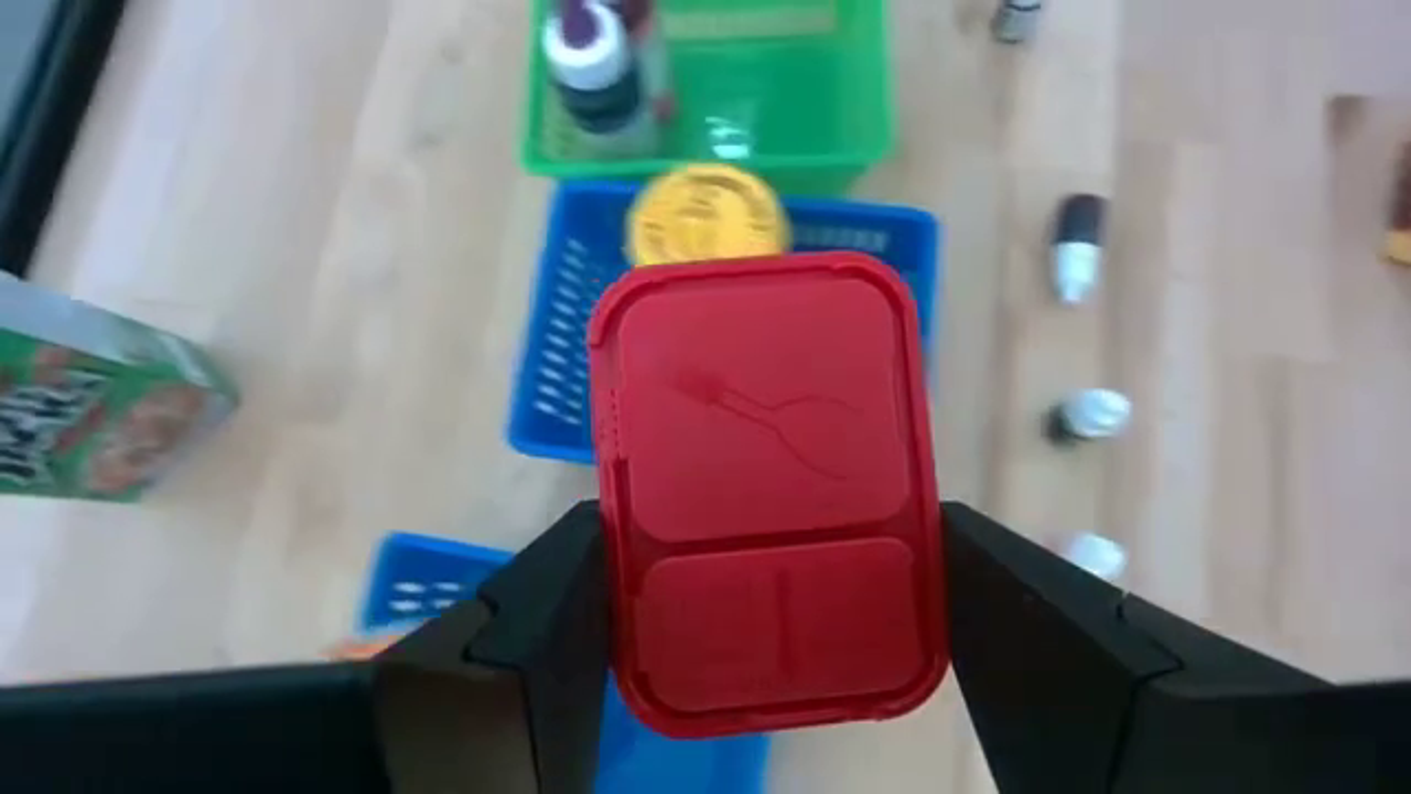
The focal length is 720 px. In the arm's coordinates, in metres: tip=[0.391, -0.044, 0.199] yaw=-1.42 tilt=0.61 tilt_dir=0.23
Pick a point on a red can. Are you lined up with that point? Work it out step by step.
Red can: pixel (768, 486)
Spot straight below the gripper: (777, 529)
Error right in the image ≈ -0.001 m
Error up in the image ≈ 0.004 m
Image right, in the arm's axes = (cos(yaw), sin(yaw)) = (cos(-1.42), sin(-1.42)) = (0.150, -0.989)
Image up, in the arm's axes = (-sin(yaw), cos(yaw)) = (0.989, 0.150)
Move = error right * image right + error up * image up = -0.001 * (0.150, -0.989) + 0.004 * (0.989, 0.150) = (0.004, 0.002) m
Goal = tip + move = (0.391, -0.044) + (0.004, 0.002) = (0.395, -0.042) m
Length of the move = sqrt(0.004^2 + 0.002^2) = 0.004 m
Lined up (within 0.02 m)? 0.004 < 0.02, so yes
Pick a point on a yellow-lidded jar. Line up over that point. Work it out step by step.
Yellow-lidded jar: pixel (706, 217)
Spot straight below the gripper: (777, 529)
Error right in the image ≈ -0.017 m
Error up in the image ≈ 0.104 m
Image right, in the arm's axes = (cos(yaw), sin(yaw)) = (cos(-1.42), sin(-1.42)) = (0.150, -0.989)
Image up, in the arm's axes = (-sin(yaw), cos(yaw)) = (0.989, 0.150)
Move = error right * image right + error up * image up = -0.017 * (0.150, -0.989) + 0.104 * (0.989, 0.150) = (0.100, 0.032) m
Goal = tip + move = (0.391, -0.044) + (0.100, 0.032) = (0.491, -0.012) m
Length of the move = sqrt(0.100^2 + 0.032^2) = 0.105 m
Lined up before moving (within 0.02 m)? 0.105 >= 0.02, so no
